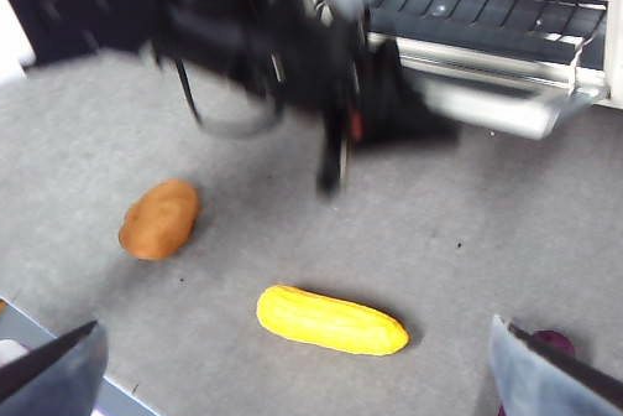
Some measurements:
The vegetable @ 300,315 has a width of 0.04 metres.
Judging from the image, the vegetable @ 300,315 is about 0.13 metres long.
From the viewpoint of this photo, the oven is 0.53 metres away.
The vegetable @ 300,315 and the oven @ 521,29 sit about 0.34 metres from each other.
